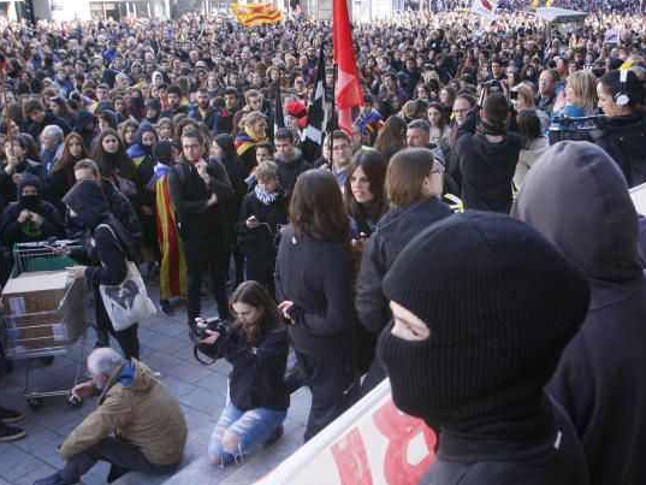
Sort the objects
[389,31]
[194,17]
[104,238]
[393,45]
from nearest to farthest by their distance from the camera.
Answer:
[104,238]
[393,45]
[389,31]
[194,17]

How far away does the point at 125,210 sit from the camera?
7.13 metres

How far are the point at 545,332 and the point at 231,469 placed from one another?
383 centimetres

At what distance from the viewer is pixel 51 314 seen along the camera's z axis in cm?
623

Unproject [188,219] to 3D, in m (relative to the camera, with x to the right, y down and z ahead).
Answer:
(-1.32, -0.22, 7.19)

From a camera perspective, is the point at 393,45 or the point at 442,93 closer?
the point at 442,93

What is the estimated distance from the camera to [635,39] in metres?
21.6

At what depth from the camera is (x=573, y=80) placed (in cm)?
730

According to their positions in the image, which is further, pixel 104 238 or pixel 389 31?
pixel 389 31

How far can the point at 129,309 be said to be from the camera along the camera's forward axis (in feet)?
20.7

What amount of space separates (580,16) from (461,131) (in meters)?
20.0

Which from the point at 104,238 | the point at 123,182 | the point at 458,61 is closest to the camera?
the point at 104,238

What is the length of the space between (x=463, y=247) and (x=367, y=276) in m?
2.60

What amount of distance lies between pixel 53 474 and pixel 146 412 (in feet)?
3.20

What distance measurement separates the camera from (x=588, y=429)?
65.9 inches

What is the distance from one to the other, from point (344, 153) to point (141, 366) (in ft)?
9.09

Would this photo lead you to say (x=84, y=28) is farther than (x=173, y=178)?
Yes

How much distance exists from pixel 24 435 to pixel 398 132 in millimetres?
4312

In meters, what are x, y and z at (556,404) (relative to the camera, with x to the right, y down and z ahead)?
(0.47, 0.33, 1.42)

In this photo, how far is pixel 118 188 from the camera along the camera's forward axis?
7673 mm

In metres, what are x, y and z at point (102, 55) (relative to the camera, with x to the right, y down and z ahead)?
(-6.46, -5.46, 21.88)

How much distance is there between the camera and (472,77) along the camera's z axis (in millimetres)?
15780

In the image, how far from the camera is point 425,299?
1221 mm
